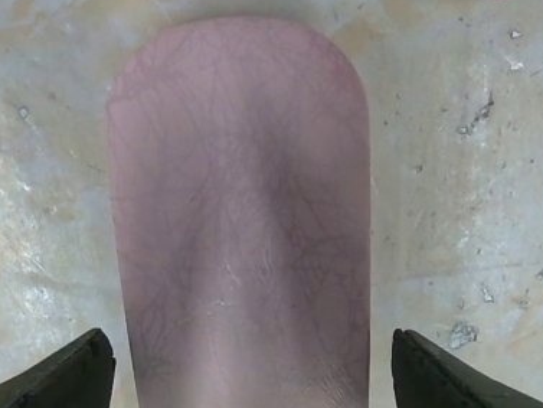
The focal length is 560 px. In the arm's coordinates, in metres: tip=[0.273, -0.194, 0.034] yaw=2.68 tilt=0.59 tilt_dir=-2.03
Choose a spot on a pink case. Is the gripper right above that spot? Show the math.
Pink case: pixel (242, 287)
Where the gripper would land: (252, 345)
Gap right in the picture ≈ -0.001 m
Gap up in the picture ≈ 0.022 m
Picture right, in the arm's axes = (cos(yaw), sin(yaw)) = (cos(2.68), sin(2.68)) = (-0.895, 0.445)
Picture up, in the arm's axes = (-sin(yaw), cos(yaw)) = (-0.445, -0.895)
Move = gap right * picture right + gap up * picture up = -0.001 * (-0.895, 0.445) + 0.022 * (-0.445, -0.895) = (-0.009, -0.020) m
Target = tip + move = (0.273, -0.194) + (-0.009, -0.020) = (0.264, -0.214) m
Length of the move = sqrt((-0.009)^2 + (-0.020)^2) = 0.022 m
Lined up (within 0.02 m)? 0.022 >= 0.02, so no
